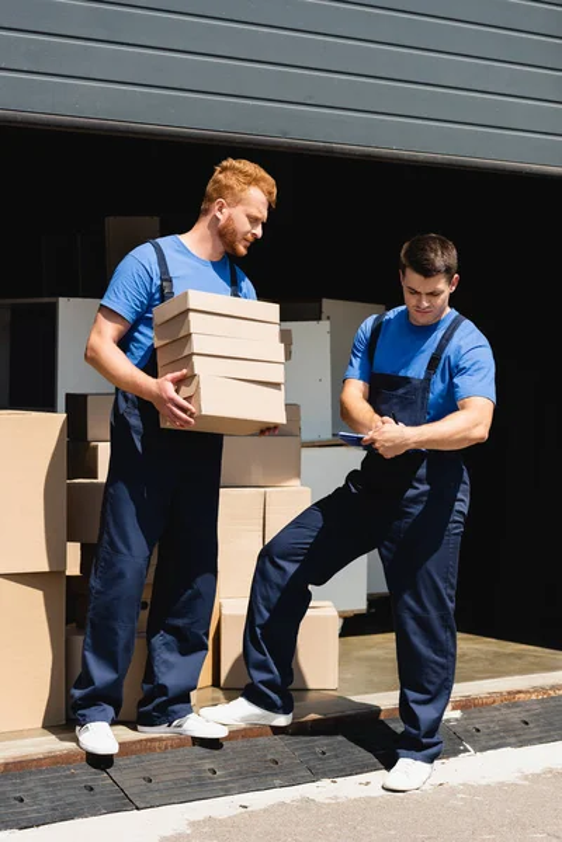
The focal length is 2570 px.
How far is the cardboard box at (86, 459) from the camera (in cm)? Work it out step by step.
Endpoints: (67, 461), (109, 461)
Actual span ≈ 16.3 cm
Span in pixels = 109 − 67 = 42 px
Depth = focal length × actual span / span in pixels = 2570 × 16.3 / 42 = 997.4 cm
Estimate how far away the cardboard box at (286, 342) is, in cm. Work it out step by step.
Endpoints: (285, 328), (287, 361)
Actual span ≈ 14.5 cm
Span in pixels = √((287 − 285)² + (361 − 328)²) = 33 px
Depth = focal length × actual span / span in pixels = 2570 × 14.5 / 33 = 1129.2 cm
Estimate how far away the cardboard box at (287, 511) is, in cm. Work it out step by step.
Endpoints: (266, 488), (266, 543)
Actual span ≈ 22.7 cm
Span in pixels = 543 − 488 = 55 px
Depth = focal length × actual span / span in pixels = 2570 × 22.7 / 55 = 1060.7 cm
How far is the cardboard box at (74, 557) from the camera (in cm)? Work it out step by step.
Endpoints: (74, 542), (72, 576)
Actual span ≈ 14.1 cm
Span in pixels = √((74 − 72)² + (576 − 542)²) = 34 px
Depth = focal length × actual span / span in pixels = 2570 × 14.1 / 34 = 1065.8 cm
